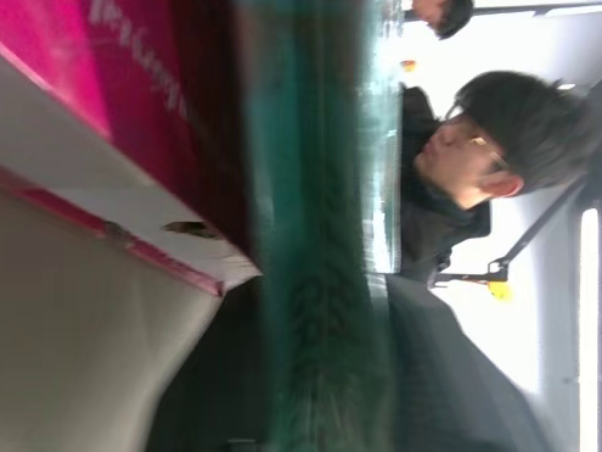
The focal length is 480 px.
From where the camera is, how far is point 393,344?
0.239ft

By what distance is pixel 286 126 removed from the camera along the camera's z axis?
6.6 centimetres

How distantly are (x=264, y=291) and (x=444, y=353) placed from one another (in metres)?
0.027

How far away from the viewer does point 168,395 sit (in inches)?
2.59

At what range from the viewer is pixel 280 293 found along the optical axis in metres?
0.071

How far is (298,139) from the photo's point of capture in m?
0.066

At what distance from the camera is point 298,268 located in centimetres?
7.0

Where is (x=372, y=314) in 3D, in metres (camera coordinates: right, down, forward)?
(0.011, 0.013, 0.071)

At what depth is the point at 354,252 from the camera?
0.069 metres

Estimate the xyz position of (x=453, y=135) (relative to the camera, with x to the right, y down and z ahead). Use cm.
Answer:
(27.0, -16.0, 87.7)

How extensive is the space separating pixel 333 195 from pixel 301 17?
2.3 centimetres

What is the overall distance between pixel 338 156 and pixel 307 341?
0.028 metres

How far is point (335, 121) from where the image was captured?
0.213ft

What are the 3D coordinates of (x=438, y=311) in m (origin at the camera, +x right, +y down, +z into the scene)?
(0.021, 0.013, 0.073)

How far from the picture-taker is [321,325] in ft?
0.234
